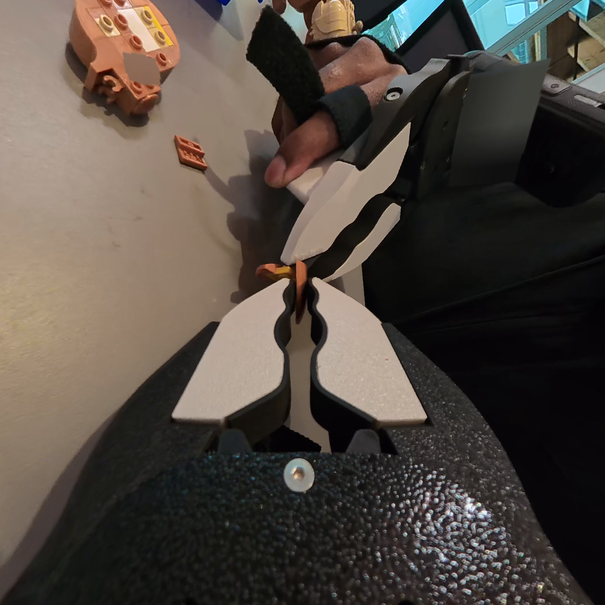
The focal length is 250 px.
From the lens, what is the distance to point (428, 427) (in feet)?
0.202

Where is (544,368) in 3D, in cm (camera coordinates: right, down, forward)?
(18.3, 5.0, 19.2)

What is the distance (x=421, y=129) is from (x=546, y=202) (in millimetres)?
83

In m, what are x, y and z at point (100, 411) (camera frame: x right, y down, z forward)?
(-0.072, 0.039, 0.090)

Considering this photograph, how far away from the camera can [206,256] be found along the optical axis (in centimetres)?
14.4

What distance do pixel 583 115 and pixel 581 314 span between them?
14.5cm

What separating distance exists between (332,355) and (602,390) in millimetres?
218

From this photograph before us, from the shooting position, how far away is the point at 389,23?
3282 mm

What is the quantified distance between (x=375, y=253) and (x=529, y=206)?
5.71 inches

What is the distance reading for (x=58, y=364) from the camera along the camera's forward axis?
86 mm

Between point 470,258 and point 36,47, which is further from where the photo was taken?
point 470,258

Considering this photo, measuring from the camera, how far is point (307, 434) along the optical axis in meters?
0.164

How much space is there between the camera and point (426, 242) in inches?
10.72

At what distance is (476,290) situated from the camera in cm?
23.1

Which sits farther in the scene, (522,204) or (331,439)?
(522,204)

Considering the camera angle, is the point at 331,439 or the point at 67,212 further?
the point at 331,439

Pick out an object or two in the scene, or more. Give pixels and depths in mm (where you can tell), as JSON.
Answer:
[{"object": "partly built brown model", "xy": [124, 55]}, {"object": "small loose brown plate", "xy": [191, 157], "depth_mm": 152}, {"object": "bench", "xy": [98, 245], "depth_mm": 105}, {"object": "thin orange-brown plate", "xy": [301, 288], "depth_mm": 128}]

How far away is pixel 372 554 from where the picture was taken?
1.57 inches
